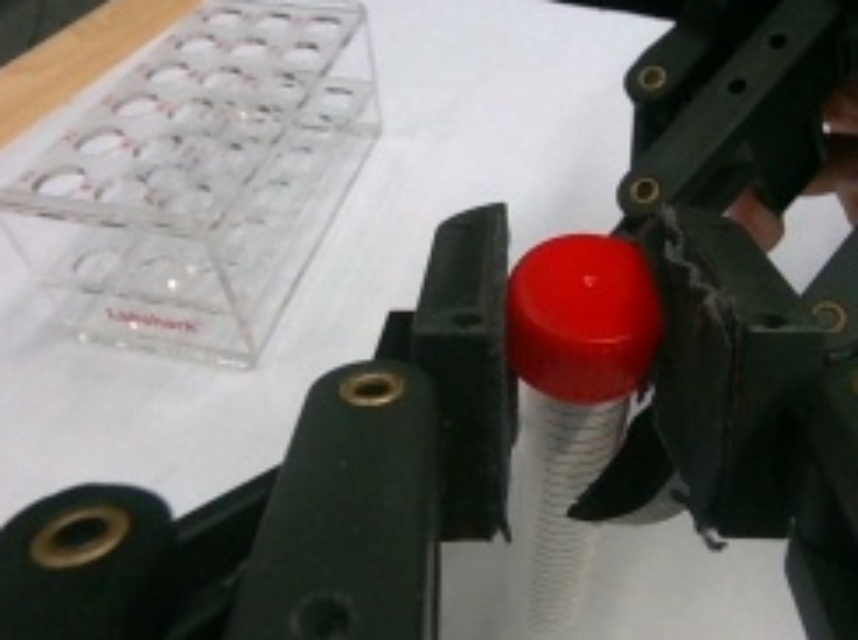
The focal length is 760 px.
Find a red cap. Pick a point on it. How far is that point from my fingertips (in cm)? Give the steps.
Where the fingertips would meet: pixel (576, 296), depth ~ 11.4 cm
Red cap: pixel (579, 295), depth ~ 10.2 cm
Forward = object depth - fingertip depth = 10.2 - 11.4 = -1.2 cm
Right of the fingertips ~ 0.0 cm
Down from the fingertips ~ -0.1 cm
Distance = sqrt(forward**2 + right**2 + down**2) = sqrt((-1.2)**2 + 0.0**2 + (-0.1)**2) = 1.2 cm
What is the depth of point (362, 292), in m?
0.32
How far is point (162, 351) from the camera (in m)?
0.29
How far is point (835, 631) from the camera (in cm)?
6.5
